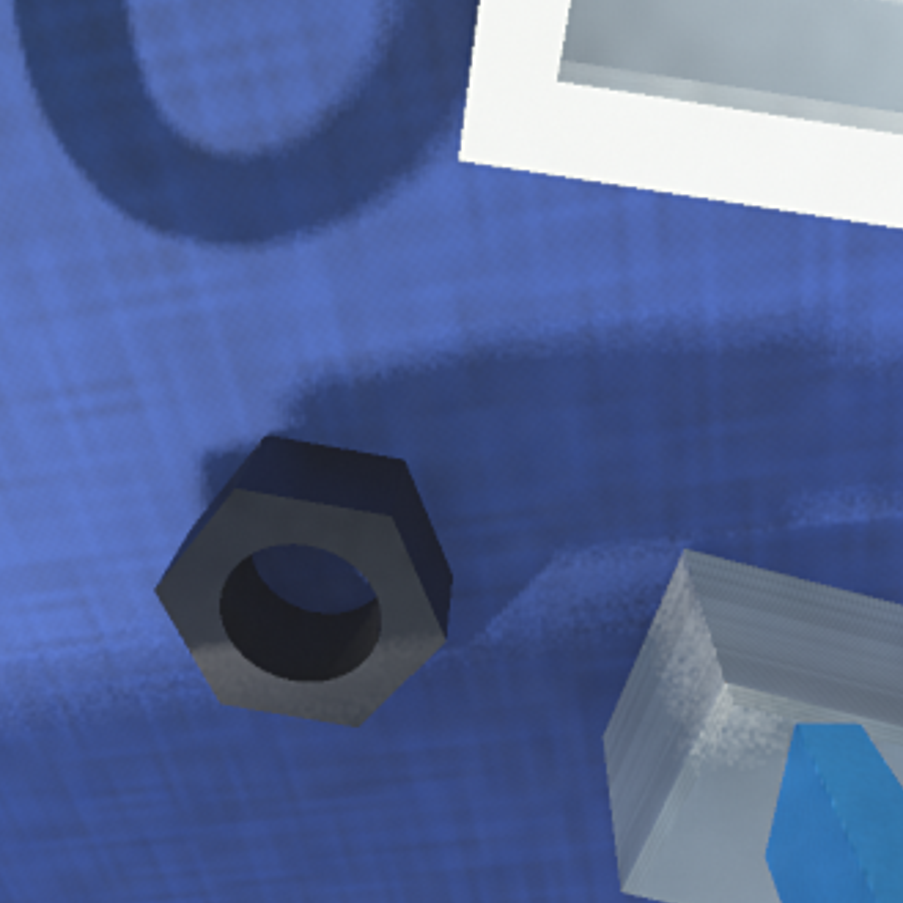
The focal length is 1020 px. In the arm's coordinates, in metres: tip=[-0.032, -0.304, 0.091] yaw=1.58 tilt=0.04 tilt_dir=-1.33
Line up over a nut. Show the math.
Nut: pixel (286, 638)
Going straight down, the gripper lands at: (355, 573)
Offset right in the image ≈ -0.009 m
Offset up in the image ≈ -0.006 m
Image right, in the arm's axes = (cos(yaw), sin(yaw)) = (cos(1.58), sin(1.58)) = (-0.009, 1.000)
Image up, in the arm's axes = (-sin(yaw), cos(yaw)) = (-1.000, -0.009)
Move = offset right × image right + offset up × image up = -0.009 × (-0.009, 1.000) + (-0.006) × (-1.000, -0.009) = (0.006, -0.009) m
Target = tip + move = (-0.032, -0.304) + (0.006, -0.009) = (-0.026, -0.313) m
Length of the move = √(0.006² + (-0.009)²) = 0.011 m
Lined up to begin with (within 0.02 m)? 0.011 < 0.02, so yes
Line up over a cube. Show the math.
Cube: pixel (742, 709)
Going straight down, the gripper lands at: (355, 573)
Offset right in the image ≈ 0.047 m
Offset up in the image ≈ 0.005 m (measured in the arm's xy plane; from this camera angle, the point appears below the landing spot)
Image right, in the arm's axes = (cos(yaw), sin(yaw)) = (cos(1.58), sin(1.58)) = (-0.009, 1.000)
Image up, in the arm's axes = (-sin(yaw), cos(yaw)) = (-1.000, -0.009)
Move = offset right × image right + offset up × image up = 0.047 × (-0.009, 1.000) + 0.005 × (-1.000, -0.009) = (-0.005, 0.047) m
Target = tip + move = (-0.032, -0.304) + (-0.005, 0.047) = (-0.037, -0.257) m
Length of the move = √((-0.005)² + 0.047²) = 0.047 m
Lined up to begin with (within 0.02 m)? 0.047 ≥ 0.02, so no
